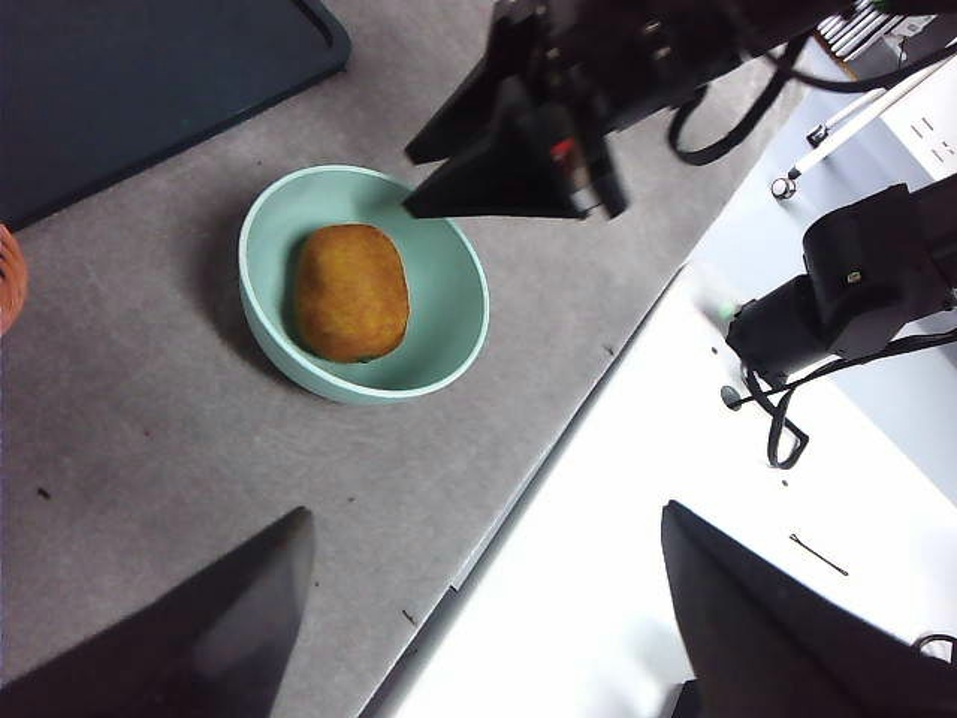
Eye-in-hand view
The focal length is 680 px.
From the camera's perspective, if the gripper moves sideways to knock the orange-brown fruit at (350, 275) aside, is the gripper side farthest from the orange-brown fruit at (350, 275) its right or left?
right

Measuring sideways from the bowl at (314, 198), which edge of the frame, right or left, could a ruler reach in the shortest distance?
left

